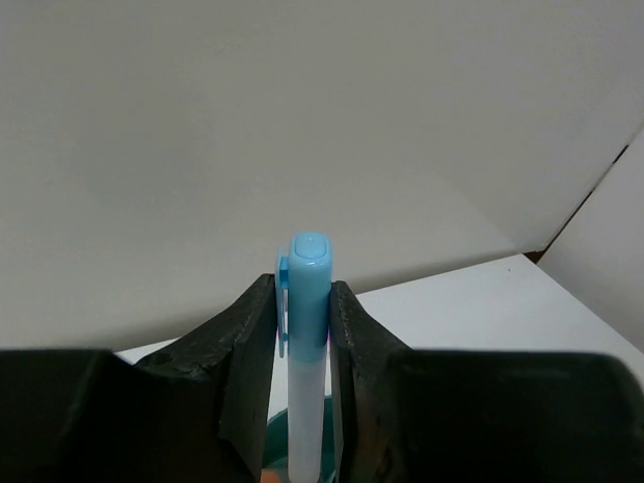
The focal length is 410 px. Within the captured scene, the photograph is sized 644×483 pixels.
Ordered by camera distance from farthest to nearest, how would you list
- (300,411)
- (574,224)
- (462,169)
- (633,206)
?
(574,224) > (633,206) > (462,169) > (300,411)

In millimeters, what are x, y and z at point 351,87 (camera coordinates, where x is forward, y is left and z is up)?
(278, -20, 105)

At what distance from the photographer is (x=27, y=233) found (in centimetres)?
23.3

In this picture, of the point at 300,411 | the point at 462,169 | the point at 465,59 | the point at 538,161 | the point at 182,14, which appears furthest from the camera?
the point at 538,161

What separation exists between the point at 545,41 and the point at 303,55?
0.231 m

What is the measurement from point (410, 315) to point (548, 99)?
0.871ft

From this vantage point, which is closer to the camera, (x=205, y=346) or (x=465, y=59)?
(x=205, y=346)

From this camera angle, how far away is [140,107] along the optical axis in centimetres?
21.7

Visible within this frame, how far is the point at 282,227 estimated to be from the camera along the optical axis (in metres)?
0.339

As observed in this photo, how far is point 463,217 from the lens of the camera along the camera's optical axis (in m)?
0.485

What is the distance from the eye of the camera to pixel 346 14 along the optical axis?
0.239m

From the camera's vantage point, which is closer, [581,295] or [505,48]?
[505,48]

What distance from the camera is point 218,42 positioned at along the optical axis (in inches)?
8.44

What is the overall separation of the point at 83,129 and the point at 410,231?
0.327 m

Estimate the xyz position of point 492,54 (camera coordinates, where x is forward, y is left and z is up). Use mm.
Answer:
(323, -136, 149)

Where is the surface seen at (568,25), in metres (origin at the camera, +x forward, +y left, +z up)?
(0.344, -0.209, 0.183)

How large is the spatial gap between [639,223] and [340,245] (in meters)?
0.463

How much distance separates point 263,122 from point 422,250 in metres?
0.292

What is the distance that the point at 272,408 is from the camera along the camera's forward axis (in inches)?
12.85

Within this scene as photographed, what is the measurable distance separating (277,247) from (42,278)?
6.78 inches

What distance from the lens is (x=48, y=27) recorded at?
6.89 inches

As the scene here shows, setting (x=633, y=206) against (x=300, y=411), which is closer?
(x=300, y=411)

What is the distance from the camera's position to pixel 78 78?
0.194 metres
